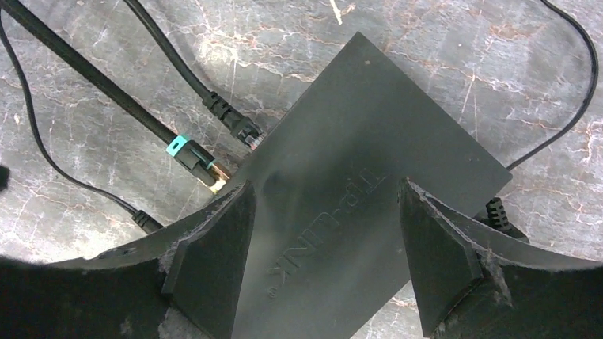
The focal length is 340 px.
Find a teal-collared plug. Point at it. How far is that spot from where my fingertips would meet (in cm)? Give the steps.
Where the fingertips would meet: pixel (326, 188), depth ≈ 15.0 cm
Teal-collared plug: pixel (185, 150), depth ≈ 17.0 cm
Ahead = object depth − fingertip depth = 17.0 − 15.0 = 2.0 cm
Right of the fingertips ≈ -7.0 cm
Down from the fingertips ≈ -1.6 cm
Straight-line distance = √(ahead² + right² + down²) = √(2.0² + (-7.0)² + (-1.6)²) = 7.5 cm
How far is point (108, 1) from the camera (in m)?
0.18
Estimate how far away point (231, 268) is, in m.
0.11
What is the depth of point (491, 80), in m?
0.18
